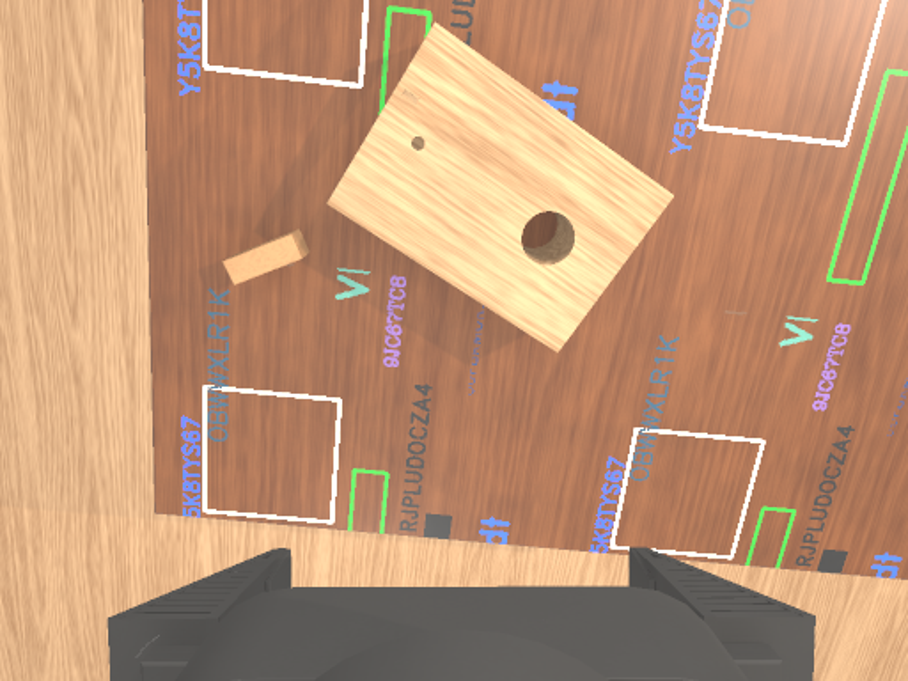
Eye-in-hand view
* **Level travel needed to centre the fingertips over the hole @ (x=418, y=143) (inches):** 4.0
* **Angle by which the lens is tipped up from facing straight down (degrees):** 17
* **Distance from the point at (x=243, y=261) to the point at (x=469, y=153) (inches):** 7.2
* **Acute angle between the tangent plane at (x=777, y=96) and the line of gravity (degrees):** 90
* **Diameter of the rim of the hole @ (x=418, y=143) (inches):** 0.3
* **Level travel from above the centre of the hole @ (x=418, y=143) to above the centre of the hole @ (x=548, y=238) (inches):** 4.1
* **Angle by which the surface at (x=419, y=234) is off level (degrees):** 0
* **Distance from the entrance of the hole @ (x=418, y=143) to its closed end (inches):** 0.4
